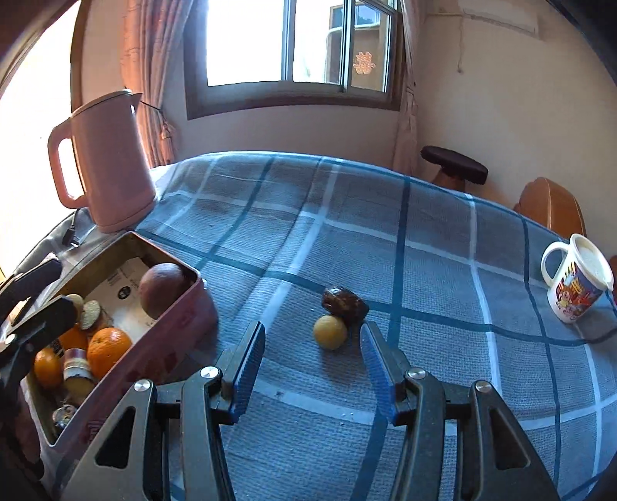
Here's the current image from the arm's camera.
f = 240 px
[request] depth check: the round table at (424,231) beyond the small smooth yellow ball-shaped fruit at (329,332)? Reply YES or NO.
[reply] YES
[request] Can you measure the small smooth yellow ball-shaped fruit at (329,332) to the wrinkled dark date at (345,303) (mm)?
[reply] 25 millimetres
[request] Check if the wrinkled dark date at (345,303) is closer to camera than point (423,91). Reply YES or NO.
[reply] YES
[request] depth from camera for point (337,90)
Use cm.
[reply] 134.7 centimetres
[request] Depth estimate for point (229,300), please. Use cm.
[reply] 20.6 centimetres
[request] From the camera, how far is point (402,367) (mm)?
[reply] 78 millimetres
